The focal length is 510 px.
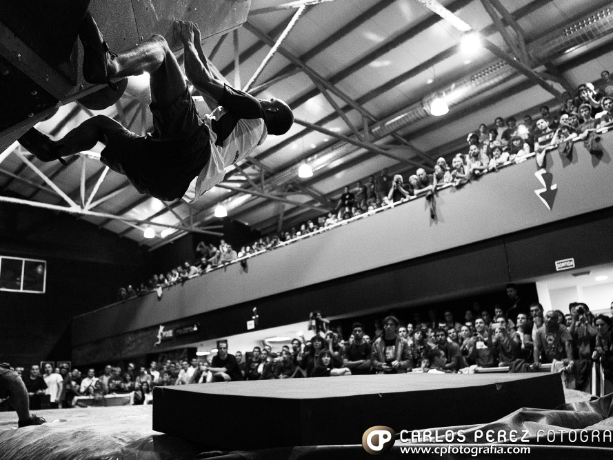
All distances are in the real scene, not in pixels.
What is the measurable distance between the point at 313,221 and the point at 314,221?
9 centimetres

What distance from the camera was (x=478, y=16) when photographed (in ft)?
31.3

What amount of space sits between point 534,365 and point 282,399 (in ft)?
18.4

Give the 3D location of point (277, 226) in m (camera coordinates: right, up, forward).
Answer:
(-1.03, 0.12, 18.26)

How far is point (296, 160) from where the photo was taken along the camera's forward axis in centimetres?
1470

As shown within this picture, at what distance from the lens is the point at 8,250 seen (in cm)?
1820

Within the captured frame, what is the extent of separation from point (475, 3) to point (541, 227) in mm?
4180

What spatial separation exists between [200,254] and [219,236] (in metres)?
1.05

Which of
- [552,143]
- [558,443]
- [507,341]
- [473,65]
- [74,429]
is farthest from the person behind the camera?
[473,65]

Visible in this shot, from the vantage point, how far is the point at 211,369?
7413 mm

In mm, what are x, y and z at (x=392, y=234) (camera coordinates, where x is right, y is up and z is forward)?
(1737, -97, 10330)

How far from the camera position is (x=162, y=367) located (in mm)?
13824

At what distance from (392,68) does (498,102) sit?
2.52 meters

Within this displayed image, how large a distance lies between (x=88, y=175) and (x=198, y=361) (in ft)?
25.6

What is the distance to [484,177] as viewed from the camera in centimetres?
898

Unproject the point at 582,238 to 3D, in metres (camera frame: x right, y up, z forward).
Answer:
(4.26, -0.14, 7.88)

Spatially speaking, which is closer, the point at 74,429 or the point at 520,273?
the point at 74,429

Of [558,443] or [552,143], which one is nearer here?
[558,443]

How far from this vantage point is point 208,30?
3.07m

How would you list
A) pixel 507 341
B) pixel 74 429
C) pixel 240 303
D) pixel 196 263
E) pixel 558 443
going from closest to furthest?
1. pixel 558 443
2. pixel 74 429
3. pixel 507 341
4. pixel 240 303
5. pixel 196 263

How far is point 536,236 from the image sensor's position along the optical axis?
8.39 m

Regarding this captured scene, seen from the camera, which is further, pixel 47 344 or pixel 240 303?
pixel 47 344

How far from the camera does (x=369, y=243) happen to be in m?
10.8
